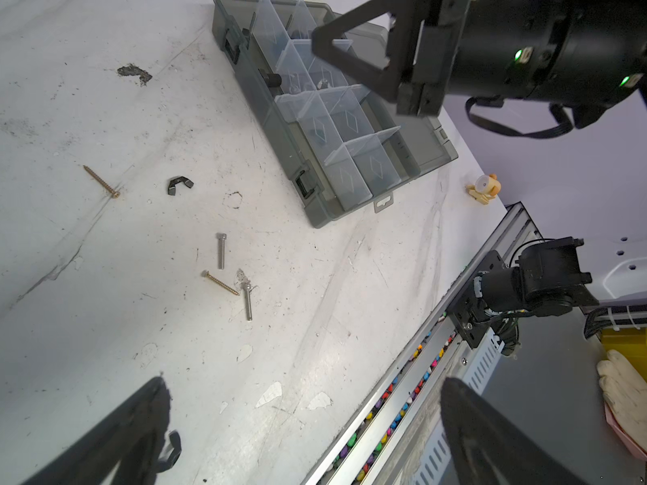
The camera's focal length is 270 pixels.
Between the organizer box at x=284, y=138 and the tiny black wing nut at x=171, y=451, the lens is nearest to the tiny black wing nut.
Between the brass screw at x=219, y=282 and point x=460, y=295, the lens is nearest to the brass screw at x=219, y=282.
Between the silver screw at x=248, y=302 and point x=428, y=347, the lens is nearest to the silver screw at x=248, y=302.
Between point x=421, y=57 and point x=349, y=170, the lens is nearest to point x=421, y=57.
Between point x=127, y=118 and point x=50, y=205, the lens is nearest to point x=50, y=205.
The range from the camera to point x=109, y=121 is twenty-six centimetres.
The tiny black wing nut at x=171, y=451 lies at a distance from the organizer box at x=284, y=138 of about thirty centimetres.
